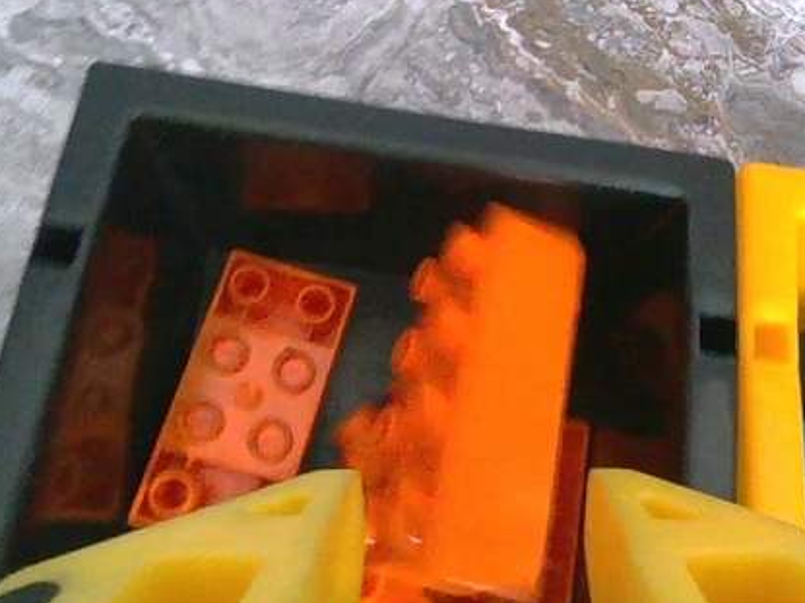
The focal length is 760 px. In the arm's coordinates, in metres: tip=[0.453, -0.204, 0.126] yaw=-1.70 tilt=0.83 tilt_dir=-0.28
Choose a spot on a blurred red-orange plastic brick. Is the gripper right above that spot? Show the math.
Blurred red-orange plastic brick: pixel (493, 344)
Going straight down, the gripper lands at: (440, 515)
Error right in the picture ≈ 0.008 m
Error up in the picture ≈ 0.028 m
Picture right, in the arm's axes = (cos(yaw), sin(yaw)) = (cos(-1.70), sin(-1.70)) = (-0.129, -0.992)
Picture up, in the arm's axes = (-sin(yaw), cos(yaw)) = (0.992, -0.129)
Move = error right × picture right + error up × picture up = 0.008 × (-0.129, -0.992) + 0.028 × (0.992, -0.129) = (0.027, -0.012) m
New position = tip + move = (0.453, -0.204) + (0.027, -0.012) = (0.480, -0.216) m
Length of the move = √(0.027² + (-0.012)²) = 0.030 m
Lined up (within 0.02 m)? 0.030 ≥ 0.02, so no
